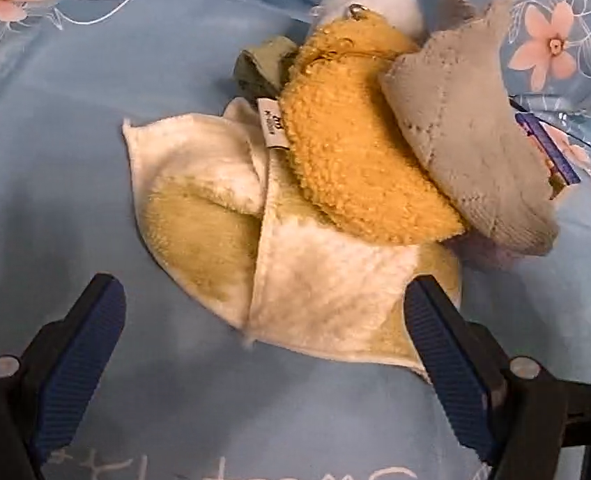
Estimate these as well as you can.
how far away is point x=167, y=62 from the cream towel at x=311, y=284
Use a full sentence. The distance from the cream towel at x=311, y=284 to point x=167, y=62 is 177 mm.
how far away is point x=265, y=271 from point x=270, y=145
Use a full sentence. The distance from point x=270, y=145 to point x=265, y=271 is 53 mm.
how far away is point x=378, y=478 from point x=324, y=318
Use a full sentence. The distance from point x=324, y=318 to point x=378, y=478 is 79 mm.
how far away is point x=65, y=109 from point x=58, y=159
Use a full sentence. The distance from point x=58, y=159 to point x=65, y=109 is 36 mm.
